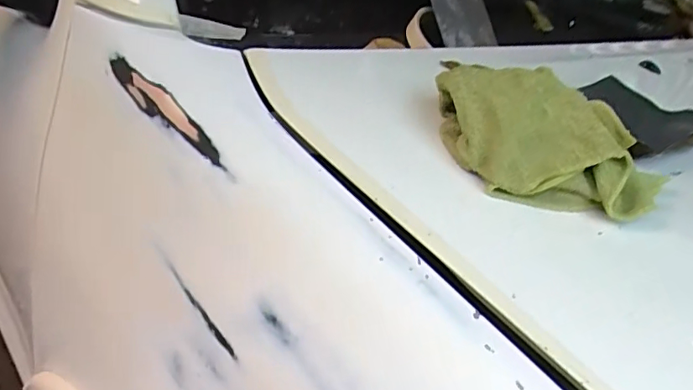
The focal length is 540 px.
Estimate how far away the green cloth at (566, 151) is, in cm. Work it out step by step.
Edge pixels: (441, 139), (669, 179)
Real size ≈ 15.4 cm
Size in the image = √((669 − 441)² + (179 − 139)²) = 231 px
Distance = focal length × real size ÷ size in the image = 540 × 15.4 ÷ 231 = 36.0 cm
